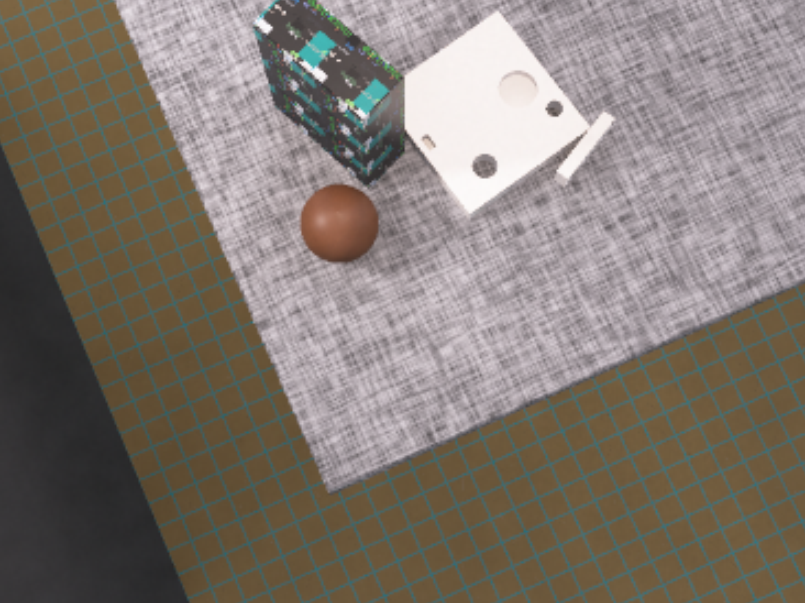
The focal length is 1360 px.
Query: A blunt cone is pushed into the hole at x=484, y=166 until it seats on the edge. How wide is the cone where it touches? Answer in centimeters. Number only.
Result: 2.2
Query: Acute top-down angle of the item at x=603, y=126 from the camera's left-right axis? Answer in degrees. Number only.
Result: 52
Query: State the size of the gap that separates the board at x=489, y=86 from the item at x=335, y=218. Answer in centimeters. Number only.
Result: 6.5
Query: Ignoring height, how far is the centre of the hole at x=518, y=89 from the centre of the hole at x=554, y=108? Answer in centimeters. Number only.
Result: 3.6
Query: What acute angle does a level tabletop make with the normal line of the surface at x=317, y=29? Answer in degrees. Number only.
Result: 90
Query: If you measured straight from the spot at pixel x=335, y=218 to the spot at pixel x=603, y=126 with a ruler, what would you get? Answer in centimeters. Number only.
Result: 25.0
